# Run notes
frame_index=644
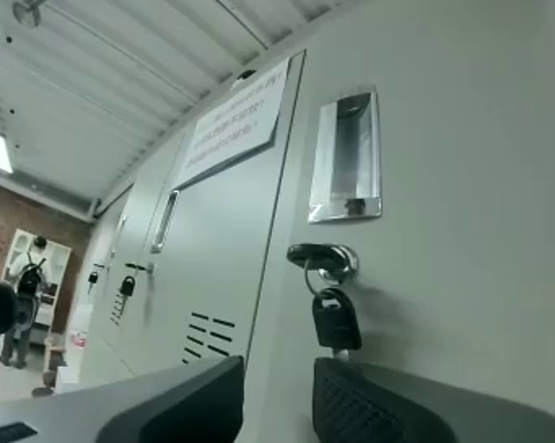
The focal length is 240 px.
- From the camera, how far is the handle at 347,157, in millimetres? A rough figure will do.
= 162
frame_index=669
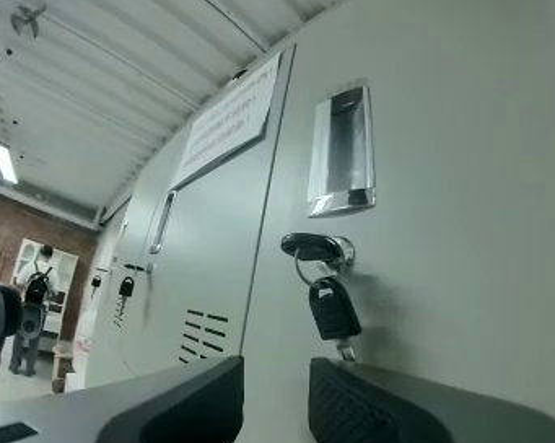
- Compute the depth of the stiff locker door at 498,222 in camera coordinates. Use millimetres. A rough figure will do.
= 78
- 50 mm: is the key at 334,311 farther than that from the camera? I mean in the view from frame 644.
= yes
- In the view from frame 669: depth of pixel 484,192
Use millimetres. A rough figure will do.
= 85
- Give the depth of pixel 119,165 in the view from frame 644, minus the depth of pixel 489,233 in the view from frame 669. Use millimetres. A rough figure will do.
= 2640
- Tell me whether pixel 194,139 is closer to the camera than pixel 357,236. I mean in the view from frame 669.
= no
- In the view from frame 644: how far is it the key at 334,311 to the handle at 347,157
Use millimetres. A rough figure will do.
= 104
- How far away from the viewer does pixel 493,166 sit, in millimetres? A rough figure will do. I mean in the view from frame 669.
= 85
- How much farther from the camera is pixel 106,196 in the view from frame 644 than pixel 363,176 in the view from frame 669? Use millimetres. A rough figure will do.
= 3441
